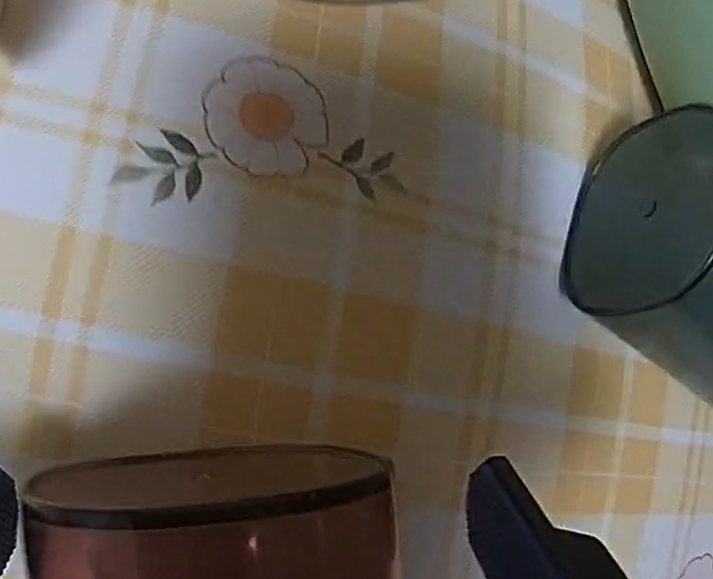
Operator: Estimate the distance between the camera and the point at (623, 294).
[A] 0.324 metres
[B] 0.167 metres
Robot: B
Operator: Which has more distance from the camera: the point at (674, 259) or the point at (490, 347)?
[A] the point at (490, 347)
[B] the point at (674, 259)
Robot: A
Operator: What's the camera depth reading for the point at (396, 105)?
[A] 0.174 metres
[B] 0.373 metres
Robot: A
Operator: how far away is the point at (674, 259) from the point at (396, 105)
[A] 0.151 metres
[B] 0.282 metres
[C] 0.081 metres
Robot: C
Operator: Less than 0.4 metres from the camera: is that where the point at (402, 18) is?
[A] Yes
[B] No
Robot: A
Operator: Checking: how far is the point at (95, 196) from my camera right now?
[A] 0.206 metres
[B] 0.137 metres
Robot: B
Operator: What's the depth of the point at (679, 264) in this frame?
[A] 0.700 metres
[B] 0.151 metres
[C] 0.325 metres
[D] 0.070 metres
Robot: B
